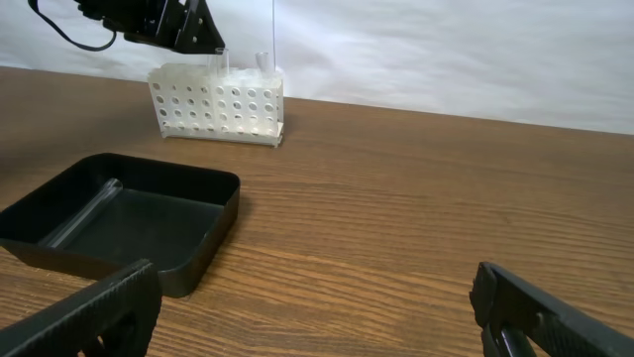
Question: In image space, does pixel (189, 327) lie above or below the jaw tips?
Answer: Below

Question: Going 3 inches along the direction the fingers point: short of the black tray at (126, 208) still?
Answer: Yes

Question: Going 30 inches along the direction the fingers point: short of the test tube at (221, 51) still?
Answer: No

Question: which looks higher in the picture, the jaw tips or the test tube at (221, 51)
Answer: The test tube at (221, 51)

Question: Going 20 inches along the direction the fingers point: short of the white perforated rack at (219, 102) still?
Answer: No

